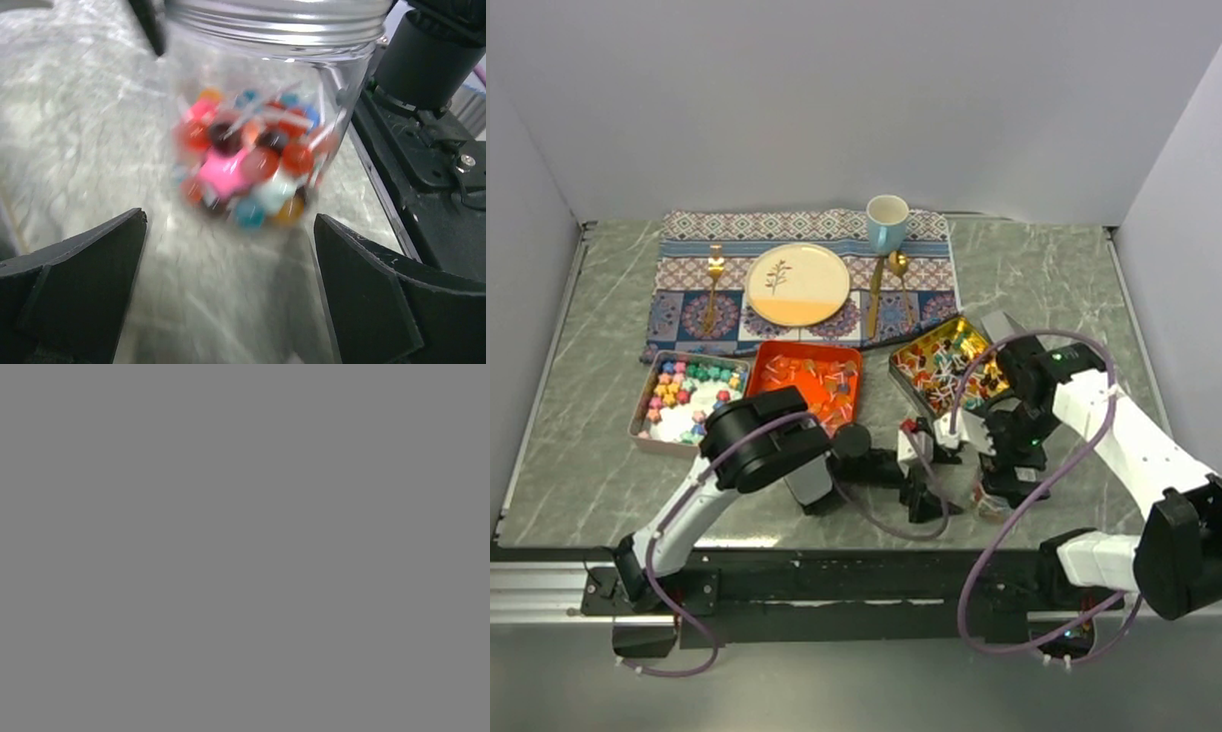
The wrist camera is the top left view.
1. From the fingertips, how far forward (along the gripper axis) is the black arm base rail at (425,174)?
5.0 centimeters forward.
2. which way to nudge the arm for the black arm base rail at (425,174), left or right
Right, as far as I can tell.
